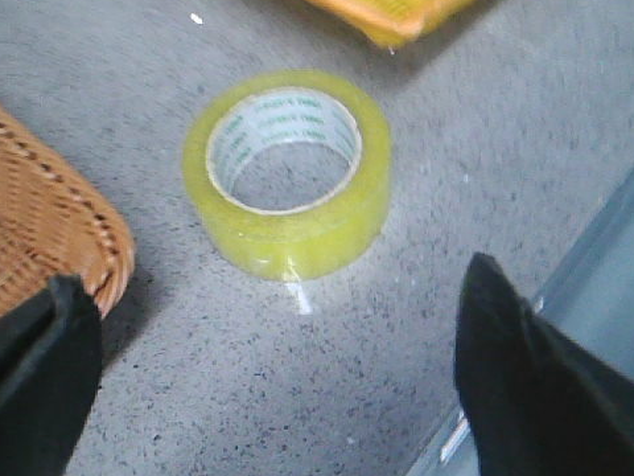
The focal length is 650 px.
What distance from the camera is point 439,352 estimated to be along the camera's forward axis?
32.5cm

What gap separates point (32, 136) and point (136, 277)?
0.093 metres

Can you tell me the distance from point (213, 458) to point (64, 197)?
0.467ft

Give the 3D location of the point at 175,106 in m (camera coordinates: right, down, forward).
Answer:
(-0.093, -0.086, 0.418)

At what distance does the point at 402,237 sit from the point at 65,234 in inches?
6.97

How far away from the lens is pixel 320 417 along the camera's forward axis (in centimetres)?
31.6

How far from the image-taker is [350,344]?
1.086 ft

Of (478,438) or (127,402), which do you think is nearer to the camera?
(478,438)

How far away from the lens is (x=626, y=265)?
13.63 inches

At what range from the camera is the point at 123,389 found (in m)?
0.332

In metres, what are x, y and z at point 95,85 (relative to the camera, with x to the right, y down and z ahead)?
(-0.152, -0.105, 0.434)

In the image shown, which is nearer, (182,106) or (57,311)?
(57,311)

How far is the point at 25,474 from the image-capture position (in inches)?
3.43

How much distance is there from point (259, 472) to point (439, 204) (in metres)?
0.167

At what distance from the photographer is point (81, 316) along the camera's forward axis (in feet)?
0.327

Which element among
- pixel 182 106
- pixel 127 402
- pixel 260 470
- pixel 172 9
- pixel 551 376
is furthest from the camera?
pixel 172 9

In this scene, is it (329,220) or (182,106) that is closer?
(329,220)

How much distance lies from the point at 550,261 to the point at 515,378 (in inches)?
10.36

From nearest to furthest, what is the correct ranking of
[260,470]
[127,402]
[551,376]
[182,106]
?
[551,376] < [260,470] < [127,402] < [182,106]

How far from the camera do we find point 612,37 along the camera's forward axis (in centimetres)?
40.7

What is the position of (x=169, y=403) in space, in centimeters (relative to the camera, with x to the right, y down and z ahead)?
(-7.3, 8.1, 32.6)

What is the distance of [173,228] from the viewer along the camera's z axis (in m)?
0.375

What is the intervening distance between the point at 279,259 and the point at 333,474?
0.330 ft
